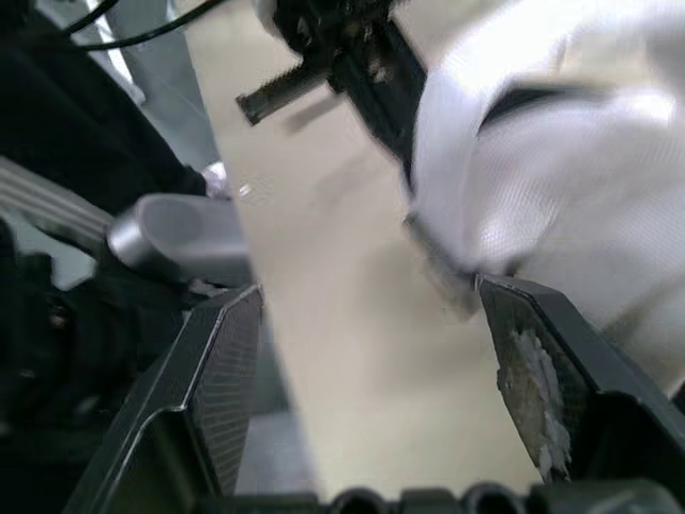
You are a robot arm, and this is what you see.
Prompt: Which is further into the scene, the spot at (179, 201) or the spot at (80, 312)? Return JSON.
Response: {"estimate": "spot at (179, 201)"}

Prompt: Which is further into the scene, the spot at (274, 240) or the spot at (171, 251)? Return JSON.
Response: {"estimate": "spot at (171, 251)"}

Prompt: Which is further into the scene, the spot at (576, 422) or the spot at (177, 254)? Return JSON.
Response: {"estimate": "spot at (177, 254)"}

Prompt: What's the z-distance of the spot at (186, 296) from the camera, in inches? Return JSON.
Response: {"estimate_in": 16.2}

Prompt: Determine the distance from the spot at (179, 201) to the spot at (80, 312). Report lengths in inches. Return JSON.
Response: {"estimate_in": 6.6}

